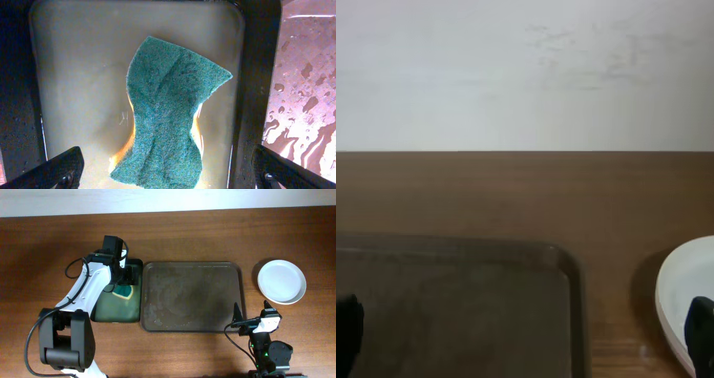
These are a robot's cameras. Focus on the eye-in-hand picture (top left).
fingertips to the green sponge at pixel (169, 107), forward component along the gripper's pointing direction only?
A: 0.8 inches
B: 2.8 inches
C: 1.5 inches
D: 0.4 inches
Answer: C
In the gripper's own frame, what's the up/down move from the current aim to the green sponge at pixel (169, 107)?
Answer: 0.3 inches up.
